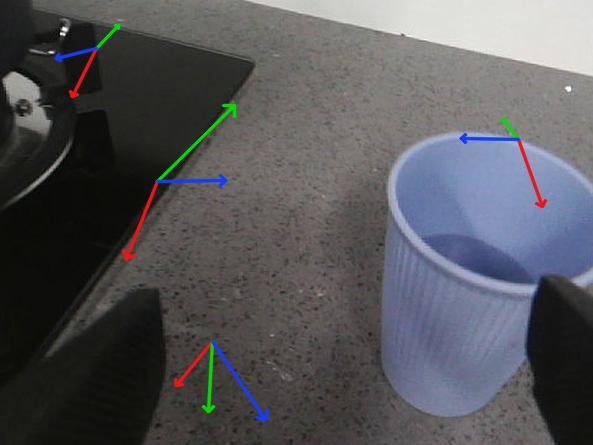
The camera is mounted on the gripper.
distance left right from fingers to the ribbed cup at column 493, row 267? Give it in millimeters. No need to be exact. right: 65 mm
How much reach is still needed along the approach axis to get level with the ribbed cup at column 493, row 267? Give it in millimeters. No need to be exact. 134 mm
